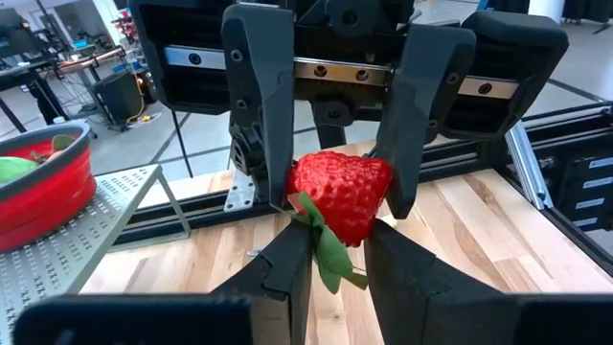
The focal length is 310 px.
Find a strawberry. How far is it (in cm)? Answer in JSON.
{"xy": [346, 181], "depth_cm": 8.8}
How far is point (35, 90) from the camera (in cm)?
344.2
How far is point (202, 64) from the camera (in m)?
0.148
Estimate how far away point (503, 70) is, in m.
0.145
